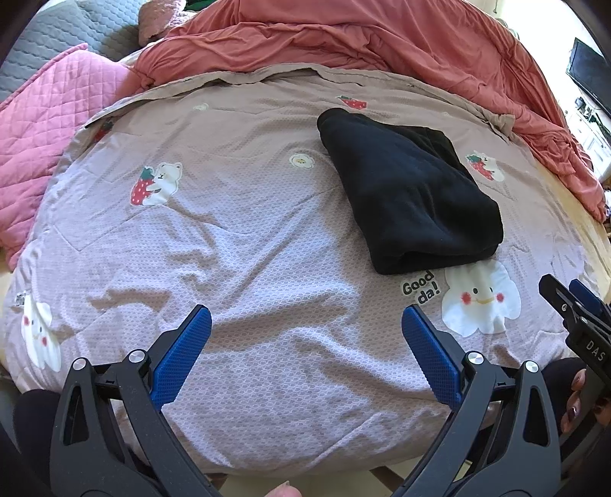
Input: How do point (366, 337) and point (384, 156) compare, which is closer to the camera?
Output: Point (366, 337).
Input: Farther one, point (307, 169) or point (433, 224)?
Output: Point (307, 169).
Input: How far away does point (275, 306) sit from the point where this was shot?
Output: 0.189m.
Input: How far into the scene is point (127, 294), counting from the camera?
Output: 0.183m.
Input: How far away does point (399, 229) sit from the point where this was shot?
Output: 0.189m.
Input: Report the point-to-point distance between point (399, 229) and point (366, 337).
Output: 0.097m.
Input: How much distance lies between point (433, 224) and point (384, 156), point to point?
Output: 0.087m.
